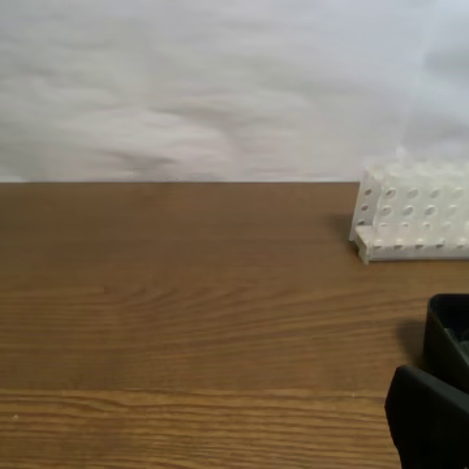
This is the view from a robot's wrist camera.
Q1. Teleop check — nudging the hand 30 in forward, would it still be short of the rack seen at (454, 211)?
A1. no

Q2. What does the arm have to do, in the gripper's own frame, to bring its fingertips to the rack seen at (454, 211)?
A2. right 26.0 cm, then down 9.6 cm, then forward 34.1 cm

